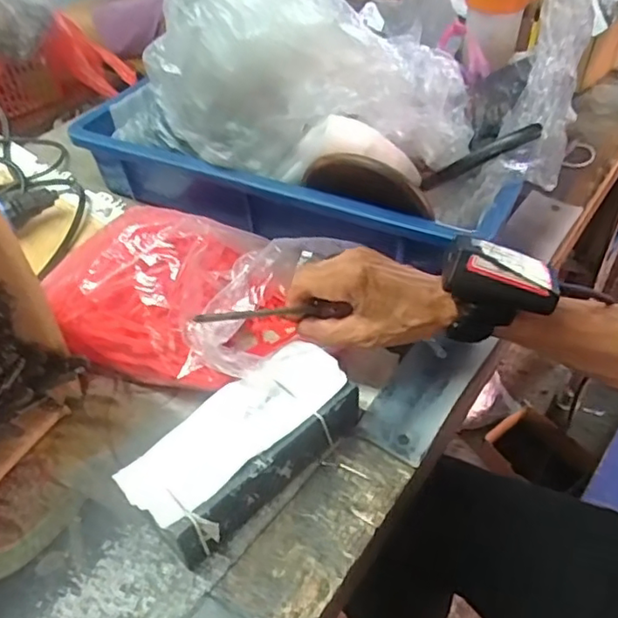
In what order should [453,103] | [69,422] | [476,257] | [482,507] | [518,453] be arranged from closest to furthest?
[476,257] < [69,422] < [482,507] < [453,103] < [518,453]

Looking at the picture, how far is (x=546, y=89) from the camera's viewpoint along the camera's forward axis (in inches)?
21.46

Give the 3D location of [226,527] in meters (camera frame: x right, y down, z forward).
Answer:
(-0.051, 0.136, 0.376)

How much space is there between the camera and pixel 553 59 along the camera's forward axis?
0.564 meters

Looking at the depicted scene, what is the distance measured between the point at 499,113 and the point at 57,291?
1.458ft

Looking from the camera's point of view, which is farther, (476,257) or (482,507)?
(482,507)

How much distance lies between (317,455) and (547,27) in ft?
1.448

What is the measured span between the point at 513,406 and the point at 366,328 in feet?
2.912

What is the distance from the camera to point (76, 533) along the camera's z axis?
391mm

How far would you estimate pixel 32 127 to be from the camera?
1.003 m

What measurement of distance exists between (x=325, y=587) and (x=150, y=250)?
25.3cm

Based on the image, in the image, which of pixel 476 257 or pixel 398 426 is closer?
pixel 476 257

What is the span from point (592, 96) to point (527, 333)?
47.7cm

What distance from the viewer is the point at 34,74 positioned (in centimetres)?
95.0

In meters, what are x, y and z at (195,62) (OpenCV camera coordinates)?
(-0.089, -0.195, 0.480)

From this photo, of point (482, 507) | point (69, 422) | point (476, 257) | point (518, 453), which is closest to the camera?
point (476, 257)

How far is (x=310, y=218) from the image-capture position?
0.520 metres

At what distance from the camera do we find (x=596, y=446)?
1085mm

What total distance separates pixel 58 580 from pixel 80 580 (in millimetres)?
14

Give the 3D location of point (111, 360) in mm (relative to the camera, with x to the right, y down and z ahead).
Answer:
(-150, 39, 461)

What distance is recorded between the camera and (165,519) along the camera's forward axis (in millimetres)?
348

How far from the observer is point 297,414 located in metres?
0.394

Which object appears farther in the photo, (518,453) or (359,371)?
(518,453)
